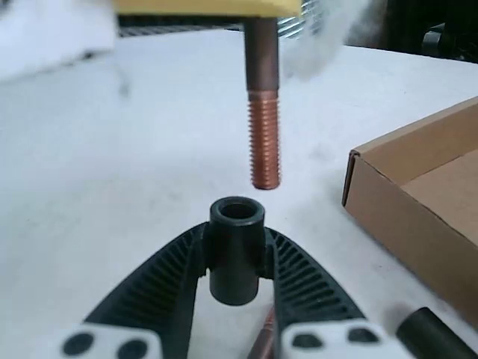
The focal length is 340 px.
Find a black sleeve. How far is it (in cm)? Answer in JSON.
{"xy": [237, 250], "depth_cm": 11.8}
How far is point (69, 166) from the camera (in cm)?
26.4
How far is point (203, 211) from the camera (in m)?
0.217
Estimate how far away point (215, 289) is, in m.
0.129
